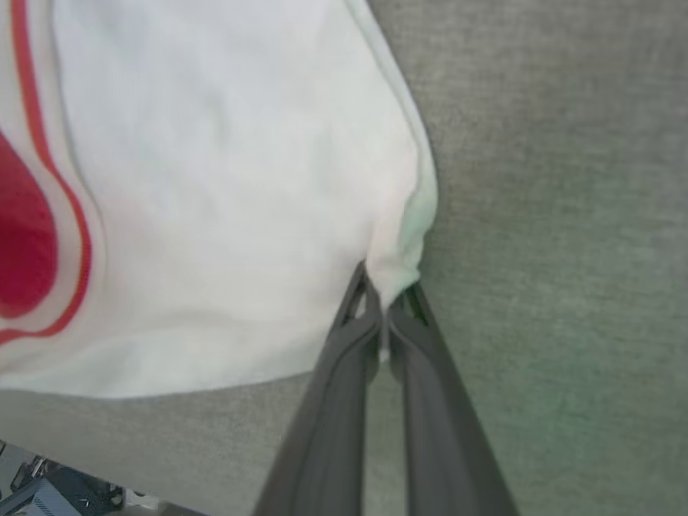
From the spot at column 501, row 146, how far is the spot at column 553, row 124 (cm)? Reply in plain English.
About 1.2 cm, straight-line.
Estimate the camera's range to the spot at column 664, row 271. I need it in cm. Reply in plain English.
I'd say 8.0 cm.
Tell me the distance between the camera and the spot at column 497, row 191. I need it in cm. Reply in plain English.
Somewhere near 8.9 cm.
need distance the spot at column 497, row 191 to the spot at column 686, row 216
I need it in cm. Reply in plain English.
Best guess: 4.3 cm.
